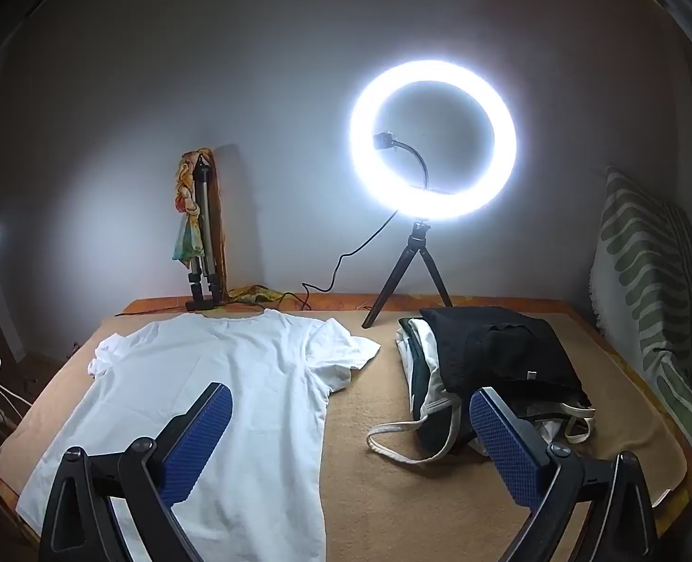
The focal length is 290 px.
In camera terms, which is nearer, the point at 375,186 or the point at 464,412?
the point at 464,412

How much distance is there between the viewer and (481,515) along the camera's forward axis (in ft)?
0.606

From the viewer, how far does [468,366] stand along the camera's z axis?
27.5cm

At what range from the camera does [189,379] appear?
37.0cm

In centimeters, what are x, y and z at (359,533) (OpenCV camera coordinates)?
(1.1, 22.3, 18.3)

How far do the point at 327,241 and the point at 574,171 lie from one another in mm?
644

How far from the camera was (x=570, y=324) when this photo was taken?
50.3cm

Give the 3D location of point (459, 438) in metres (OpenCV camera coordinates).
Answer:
(0.114, 0.157, 0.243)

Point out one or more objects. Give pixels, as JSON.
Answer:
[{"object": "ring light", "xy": [433, 138]}]

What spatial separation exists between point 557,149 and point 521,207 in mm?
186

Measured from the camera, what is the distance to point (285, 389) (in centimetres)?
36.1

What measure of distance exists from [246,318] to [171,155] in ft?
1.252

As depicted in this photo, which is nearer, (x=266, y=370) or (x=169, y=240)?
(x=266, y=370)

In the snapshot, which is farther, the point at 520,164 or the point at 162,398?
the point at 520,164

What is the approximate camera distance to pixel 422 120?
45.2 centimetres

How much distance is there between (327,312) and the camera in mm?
570

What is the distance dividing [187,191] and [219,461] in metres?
0.440

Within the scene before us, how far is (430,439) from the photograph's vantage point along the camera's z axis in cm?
26.6
